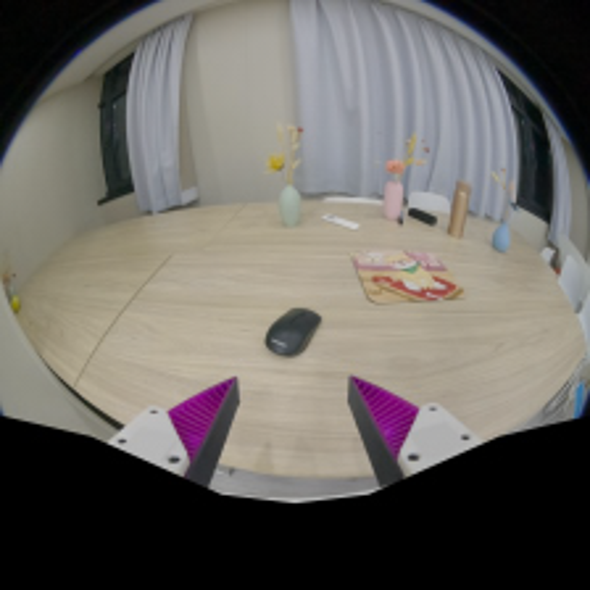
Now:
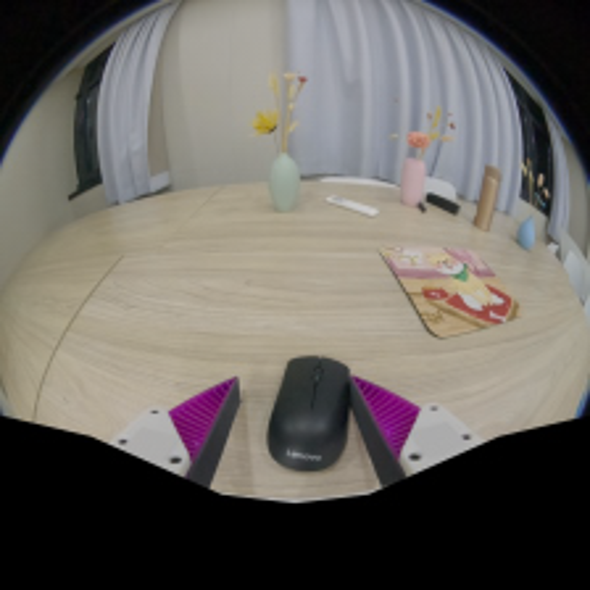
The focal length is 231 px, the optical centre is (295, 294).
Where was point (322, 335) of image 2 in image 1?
[301, 298]
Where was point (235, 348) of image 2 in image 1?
[253, 303]
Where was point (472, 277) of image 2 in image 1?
[421, 271]
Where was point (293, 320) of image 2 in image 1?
[286, 290]
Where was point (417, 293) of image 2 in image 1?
[367, 278]
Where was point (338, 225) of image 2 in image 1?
[326, 236]
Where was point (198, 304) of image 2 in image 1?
[232, 282]
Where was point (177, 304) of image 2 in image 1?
[219, 282]
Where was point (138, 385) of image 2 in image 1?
[194, 322]
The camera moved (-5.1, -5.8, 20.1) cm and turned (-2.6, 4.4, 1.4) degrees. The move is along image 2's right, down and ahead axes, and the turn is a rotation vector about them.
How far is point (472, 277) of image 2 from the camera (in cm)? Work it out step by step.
Same point in image 1: (421, 271)
Lens distortion: too large to triangulate
Depth by eye ≈ 32.2 cm
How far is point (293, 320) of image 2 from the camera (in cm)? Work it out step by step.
Same point in image 1: (286, 290)
Lens distortion: small
Corrected for the turn = (286, 290) rotated by (2.6, -4.4, -1.4) degrees = (268, 280)
Disparity in y = 280 - 320 = -40 px
Pixels from centre = 280 - 294 = -14 px
Depth = (focal length · move down - pixels from centre · move ahead) / disparity = (231 · (-5.8) - (-14) · 20.1) / (-40) = (-1339.8 - (-281.4)) / (-40) = -1058.4 / (-40) = 26.5 cm
